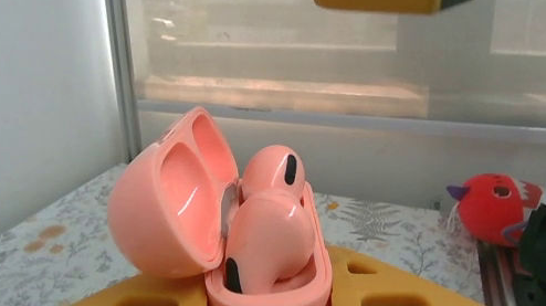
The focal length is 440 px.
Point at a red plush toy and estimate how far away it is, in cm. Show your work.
Location: (495, 204)
Edges: (479, 238), (499, 175)
Apparent size = sqrt((499 - 479)^2 + (238 - 175)^2) = 66 px
Actual size: about 9.4 cm
Distance from the camera = focal length * actual size / apparent size = 440 * 9.4 / 66 = 62.7 cm
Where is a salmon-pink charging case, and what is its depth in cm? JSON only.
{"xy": [157, 208], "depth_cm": 6.4}
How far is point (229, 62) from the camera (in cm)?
89.5
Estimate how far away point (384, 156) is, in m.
0.841
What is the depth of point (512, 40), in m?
0.723
